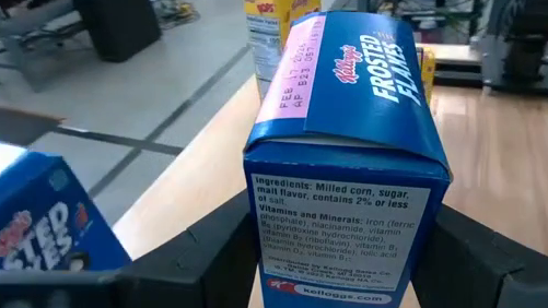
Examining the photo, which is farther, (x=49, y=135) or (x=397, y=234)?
(x=49, y=135)

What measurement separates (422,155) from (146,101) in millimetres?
2738

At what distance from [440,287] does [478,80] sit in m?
0.64

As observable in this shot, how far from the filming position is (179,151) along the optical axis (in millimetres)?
2058

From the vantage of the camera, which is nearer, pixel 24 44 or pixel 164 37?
pixel 24 44

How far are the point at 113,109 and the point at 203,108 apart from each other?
68.6 centimetres

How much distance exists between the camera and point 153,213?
28.2cm

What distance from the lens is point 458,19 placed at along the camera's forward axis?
8.272 ft

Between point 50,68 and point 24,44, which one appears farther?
point 50,68

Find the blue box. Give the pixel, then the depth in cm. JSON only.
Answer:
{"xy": [348, 162], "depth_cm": 6.9}

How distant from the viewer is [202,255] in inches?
2.60

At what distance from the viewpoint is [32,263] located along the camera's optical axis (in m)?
0.14

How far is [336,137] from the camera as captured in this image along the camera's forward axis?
0.07 m

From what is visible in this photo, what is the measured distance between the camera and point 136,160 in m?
2.06

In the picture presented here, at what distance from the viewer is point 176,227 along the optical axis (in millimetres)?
267

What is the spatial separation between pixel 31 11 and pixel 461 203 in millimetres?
3298

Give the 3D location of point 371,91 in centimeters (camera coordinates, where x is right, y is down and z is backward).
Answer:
(2.2, -1.4, -7.8)

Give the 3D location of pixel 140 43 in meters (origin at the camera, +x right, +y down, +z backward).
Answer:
(-1.222, -1.024, -3.317)
